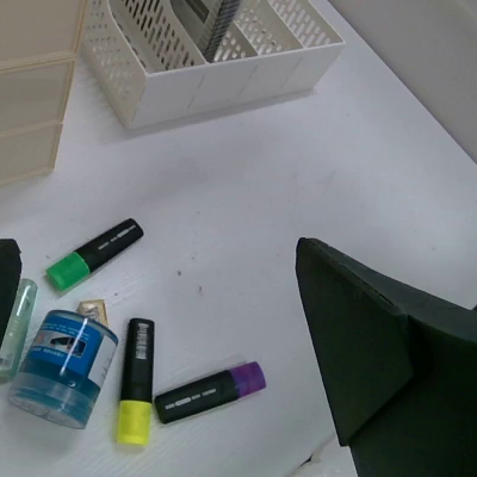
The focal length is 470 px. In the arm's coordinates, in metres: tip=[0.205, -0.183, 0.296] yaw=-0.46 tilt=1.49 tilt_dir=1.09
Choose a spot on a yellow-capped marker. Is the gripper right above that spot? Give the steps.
Yellow-capped marker: pixel (135, 381)
Where the gripper would land: (68, 392)
Gap right in the picture ~ 0.060 m
Gap up in the picture ~ 0.022 m
Picture right, in the arm's axes = (cos(yaw), sin(yaw)) = (cos(-0.46), sin(-0.46)) = (0.896, -0.444)
Picture up, in the arm's axes = (-sin(yaw), cos(yaw)) = (0.444, 0.896)
Move = gap right * picture right + gap up * picture up = 0.060 * (0.896, -0.444) + 0.022 * (0.444, 0.896) = (0.064, -0.007) m
Target = tip + move = (0.205, -0.183) + (0.064, -0.007) = (0.269, -0.190) m
Length of the move = sqrt(0.064**2 + (-0.007)**2) = 0.064 m
Lined up (within 0.02 m)? 0.064 >= 0.02, so no
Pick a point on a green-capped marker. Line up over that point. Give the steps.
Green-capped marker: pixel (95, 253)
Where the gripper would land: (68, 392)
Gap right in the picture ~ 0.015 m
Gap up in the picture ~ 0.134 m
Picture right, in the arm's axes = (cos(yaw), sin(yaw)) = (cos(-0.46), sin(-0.46)) = (0.896, -0.444)
Picture up, in the arm's axes = (-sin(yaw), cos(yaw)) = (0.444, 0.896)
Move = gap right * picture right + gap up * picture up = 0.015 * (0.896, -0.444) + 0.134 * (0.444, 0.896) = (0.073, 0.113) m
Target = tip + move = (0.205, -0.183) + (0.073, 0.113) = (0.278, -0.070) m
Length of the move = sqrt(0.073**2 + 0.113**2) = 0.135 m
Already lined up (within 0.02 m)? 0.135 >= 0.02, so no
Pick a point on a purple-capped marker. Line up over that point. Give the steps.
Purple-capped marker: pixel (211, 391)
Where the gripper would land: (68, 392)
Gap right in the picture ~ 0.129 m
Gap up in the picture ~ 0.017 m
Picture right, in the arm's axes = (cos(yaw), sin(yaw)) = (cos(-0.46), sin(-0.46)) = (0.896, -0.444)
Picture up, in the arm's axes = (-sin(yaw), cos(yaw)) = (0.444, 0.896)
Move = gap right * picture right + gap up * picture up = 0.129 * (0.896, -0.444) + 0.017 * (0.444, 0.896) = (0.123, -0.042) m
Target = tip + move = (0.205, -0.183) + (0.123, -0.042) = (0.328, -0.225) m
Length of the move = sqrt(0.123**2 + (-0.042)**2) = 0.130 m
Already lined up (within 0.02 m)? 0.130 >= 0.02, so no
